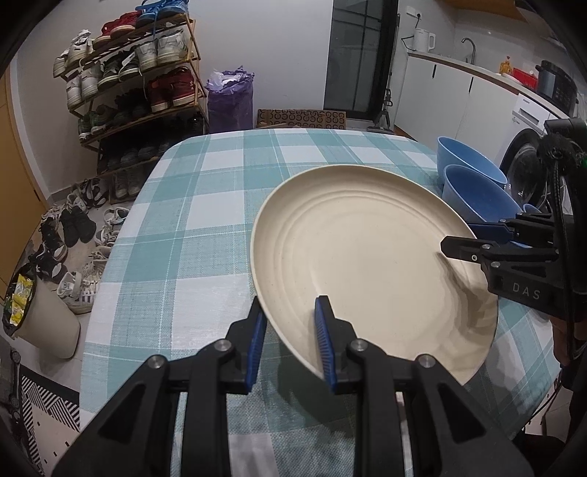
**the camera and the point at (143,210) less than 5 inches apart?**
No.

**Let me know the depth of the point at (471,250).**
The point at (471,250) sits about 5.2 inches away.

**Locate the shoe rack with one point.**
(135,80)

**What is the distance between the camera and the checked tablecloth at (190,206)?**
Close to 11.3 inches.

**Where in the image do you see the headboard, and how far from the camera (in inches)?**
I can't tell, because I don't see any headboard.

